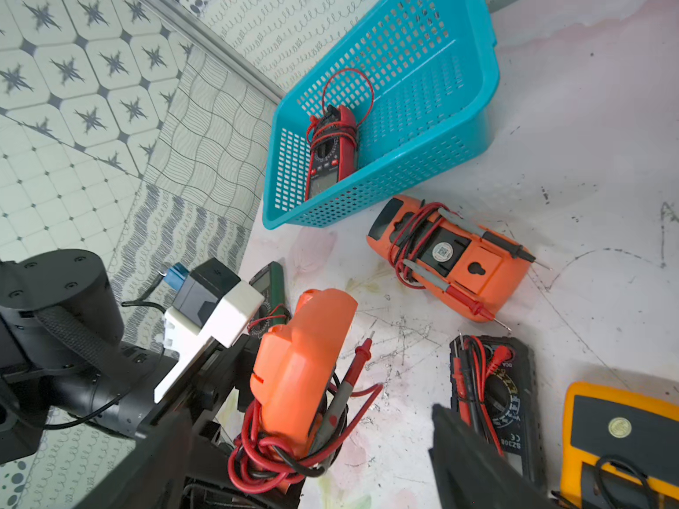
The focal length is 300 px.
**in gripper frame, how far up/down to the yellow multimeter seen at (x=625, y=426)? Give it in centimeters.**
Down by 9.1 centimeters.

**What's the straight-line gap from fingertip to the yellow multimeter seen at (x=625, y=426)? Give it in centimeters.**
About 23.7 centimeters.

